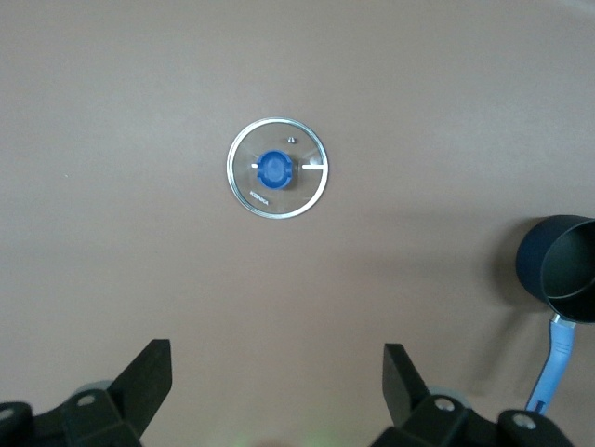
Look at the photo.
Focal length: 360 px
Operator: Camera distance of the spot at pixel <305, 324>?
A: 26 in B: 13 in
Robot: A
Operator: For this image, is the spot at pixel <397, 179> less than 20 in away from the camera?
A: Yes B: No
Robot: B
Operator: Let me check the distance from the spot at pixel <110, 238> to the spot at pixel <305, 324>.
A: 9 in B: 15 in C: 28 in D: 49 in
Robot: B
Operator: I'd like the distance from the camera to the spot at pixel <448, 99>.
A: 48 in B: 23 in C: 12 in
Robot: B
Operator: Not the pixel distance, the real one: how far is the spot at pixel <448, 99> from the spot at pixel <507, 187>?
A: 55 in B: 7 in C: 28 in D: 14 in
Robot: B
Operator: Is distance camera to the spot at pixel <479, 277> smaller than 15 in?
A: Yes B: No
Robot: B
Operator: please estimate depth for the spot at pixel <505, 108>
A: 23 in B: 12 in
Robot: A
